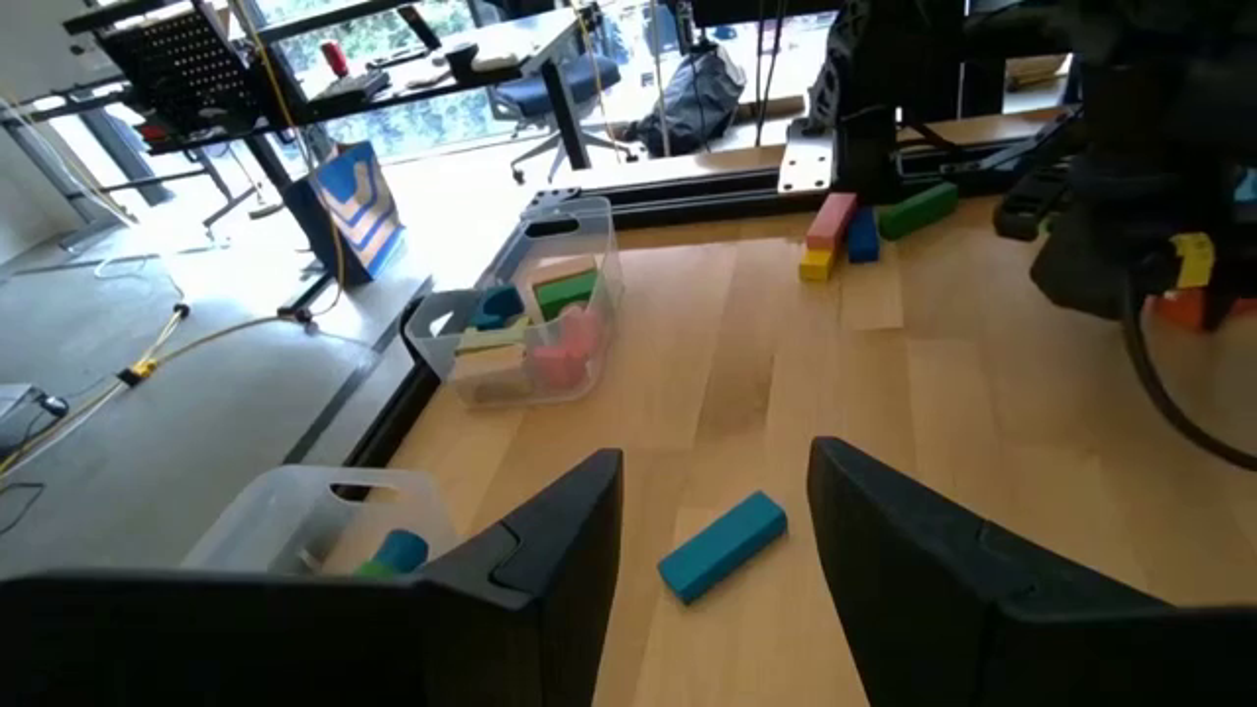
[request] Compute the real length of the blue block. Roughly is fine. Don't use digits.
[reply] Seventy-nine millimetres.
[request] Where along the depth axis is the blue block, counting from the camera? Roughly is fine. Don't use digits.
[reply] Three hundred fifty-three millimetres.
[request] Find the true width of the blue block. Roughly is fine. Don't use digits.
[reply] Twenty-nine millimetres.
